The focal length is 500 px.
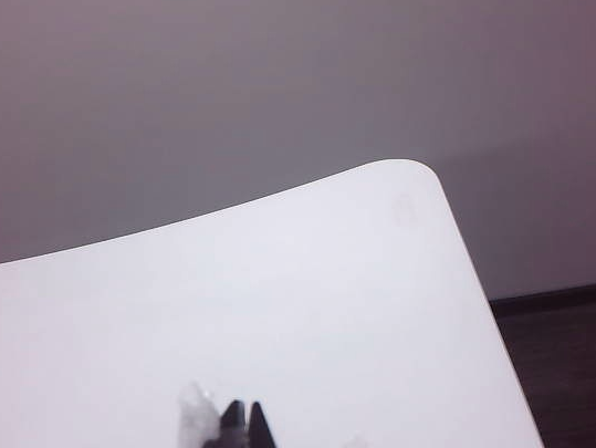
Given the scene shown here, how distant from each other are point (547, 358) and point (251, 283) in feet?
3.009

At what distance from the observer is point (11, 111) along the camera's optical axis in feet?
2.634

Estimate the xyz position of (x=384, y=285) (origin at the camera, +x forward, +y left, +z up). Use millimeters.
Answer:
(380, -65, -47)

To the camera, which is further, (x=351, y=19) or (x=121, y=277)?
(x=351, y=19)

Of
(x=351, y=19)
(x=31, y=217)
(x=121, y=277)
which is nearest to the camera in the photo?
(x=121, y=277)

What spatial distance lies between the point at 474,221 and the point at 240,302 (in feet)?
2.306

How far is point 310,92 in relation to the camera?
0.786 meters

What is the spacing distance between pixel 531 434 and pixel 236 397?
0.180 metres

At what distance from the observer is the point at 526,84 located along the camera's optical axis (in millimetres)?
779

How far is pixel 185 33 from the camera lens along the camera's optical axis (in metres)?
0.718

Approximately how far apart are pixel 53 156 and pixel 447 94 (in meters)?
0.665

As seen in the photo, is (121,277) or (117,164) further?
(117,164)

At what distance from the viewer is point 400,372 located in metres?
0.324

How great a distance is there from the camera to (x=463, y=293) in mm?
356

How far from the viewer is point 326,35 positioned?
2.377 ft

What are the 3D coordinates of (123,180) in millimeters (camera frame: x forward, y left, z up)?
(903, 315, 78)

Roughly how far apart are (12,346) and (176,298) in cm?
15.0

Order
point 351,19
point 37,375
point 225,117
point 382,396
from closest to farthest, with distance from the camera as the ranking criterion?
point 382,396 → point 37,375 → point 351,19 → point 225,117

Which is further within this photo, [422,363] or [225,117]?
[225,117]

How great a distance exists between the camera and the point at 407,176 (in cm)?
46.7

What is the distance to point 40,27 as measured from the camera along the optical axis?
2.332ft

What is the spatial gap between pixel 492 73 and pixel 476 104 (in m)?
0.054

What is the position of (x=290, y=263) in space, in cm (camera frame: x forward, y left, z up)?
(42.4, 0.7, -3.4)
